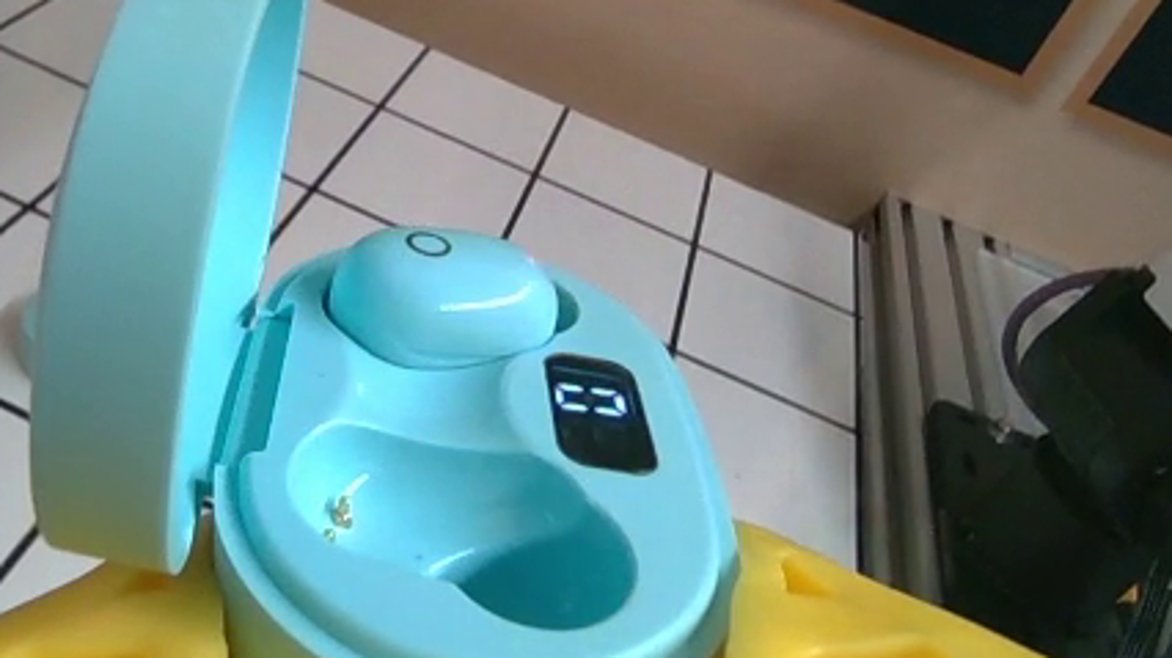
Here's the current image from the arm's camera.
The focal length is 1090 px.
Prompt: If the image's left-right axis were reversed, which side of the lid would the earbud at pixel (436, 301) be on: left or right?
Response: left

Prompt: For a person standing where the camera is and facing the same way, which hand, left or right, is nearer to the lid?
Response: left

